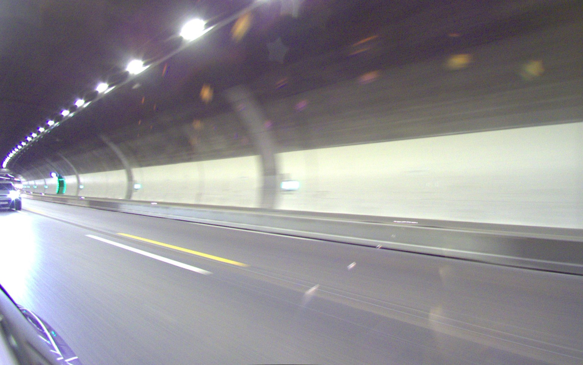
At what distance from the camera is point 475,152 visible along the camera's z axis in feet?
33.8

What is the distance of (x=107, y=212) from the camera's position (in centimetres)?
1693

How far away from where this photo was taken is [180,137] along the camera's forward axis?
21.2m

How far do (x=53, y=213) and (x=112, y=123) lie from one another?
10.4 metres

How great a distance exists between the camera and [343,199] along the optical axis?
13623 mm

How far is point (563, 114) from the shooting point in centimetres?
868

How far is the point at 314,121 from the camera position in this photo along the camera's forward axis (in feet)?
45.8

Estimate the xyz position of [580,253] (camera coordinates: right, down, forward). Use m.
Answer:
(4.56, 1.08, 4.71)

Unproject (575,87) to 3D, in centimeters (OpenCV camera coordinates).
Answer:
(787, -249, 826)

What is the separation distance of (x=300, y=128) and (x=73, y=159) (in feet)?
125

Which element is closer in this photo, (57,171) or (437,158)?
(437,158)

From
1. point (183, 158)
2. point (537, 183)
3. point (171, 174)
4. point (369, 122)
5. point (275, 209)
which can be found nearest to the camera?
point (537, 183)

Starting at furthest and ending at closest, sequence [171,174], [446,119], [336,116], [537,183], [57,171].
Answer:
1. [57,171]
2. [171,174]
3. [336,116]
4. [446,119]
5. [537,183]

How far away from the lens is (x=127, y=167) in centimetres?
2994

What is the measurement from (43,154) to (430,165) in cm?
5626

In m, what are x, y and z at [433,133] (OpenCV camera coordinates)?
(5.35, -1.70, 11.04)

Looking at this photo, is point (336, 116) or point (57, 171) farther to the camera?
point (57, 171)

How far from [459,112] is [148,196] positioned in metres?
24.9

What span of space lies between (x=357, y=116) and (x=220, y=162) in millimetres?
10346

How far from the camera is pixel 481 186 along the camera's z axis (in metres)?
10.2

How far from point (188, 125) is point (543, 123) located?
17.7m

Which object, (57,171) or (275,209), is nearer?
(275,209)

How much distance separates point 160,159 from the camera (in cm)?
2495
